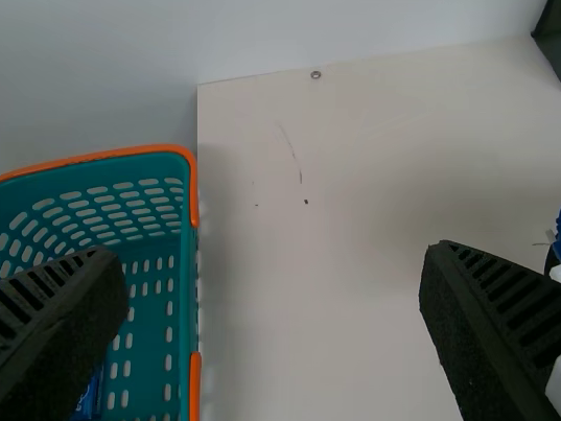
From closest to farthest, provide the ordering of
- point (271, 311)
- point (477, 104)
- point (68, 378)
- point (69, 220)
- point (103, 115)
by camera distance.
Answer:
point (68, 378), point (271, 311), point (477, 104), point (69, 220), point (103, 115)

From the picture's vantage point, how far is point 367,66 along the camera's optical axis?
1.867 ft

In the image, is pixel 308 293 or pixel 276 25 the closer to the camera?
pixel 308 293

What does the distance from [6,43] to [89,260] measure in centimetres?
54.0

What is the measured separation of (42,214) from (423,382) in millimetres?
491

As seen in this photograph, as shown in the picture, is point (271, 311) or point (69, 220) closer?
point (271, 311)

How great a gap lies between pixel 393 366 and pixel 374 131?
283mm

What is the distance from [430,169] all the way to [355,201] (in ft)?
0.32

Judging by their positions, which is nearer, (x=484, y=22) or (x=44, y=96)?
(x=484, y=22)

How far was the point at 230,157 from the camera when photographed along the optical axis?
0.52 metres

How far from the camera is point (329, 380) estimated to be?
14.65 inches

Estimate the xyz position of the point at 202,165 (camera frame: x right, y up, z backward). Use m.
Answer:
(-0.098, 0.056, -0.520)

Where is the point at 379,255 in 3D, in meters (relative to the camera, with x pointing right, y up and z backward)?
(0.106, -0.048, -0.428)

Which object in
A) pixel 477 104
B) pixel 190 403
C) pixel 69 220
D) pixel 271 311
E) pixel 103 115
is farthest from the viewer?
pixel 103 115

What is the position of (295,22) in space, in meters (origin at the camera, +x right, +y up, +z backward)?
(0.019, 0.239, -0.520)

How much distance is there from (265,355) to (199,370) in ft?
0.25

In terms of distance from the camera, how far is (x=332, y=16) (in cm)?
51.6

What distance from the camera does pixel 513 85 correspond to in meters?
0.52

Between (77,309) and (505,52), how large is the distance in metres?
0.62

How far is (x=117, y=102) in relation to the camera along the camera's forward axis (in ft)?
1.98

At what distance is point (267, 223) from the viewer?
466 millimetres

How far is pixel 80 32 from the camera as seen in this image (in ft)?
1.66

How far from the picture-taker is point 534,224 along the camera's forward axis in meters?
0.42
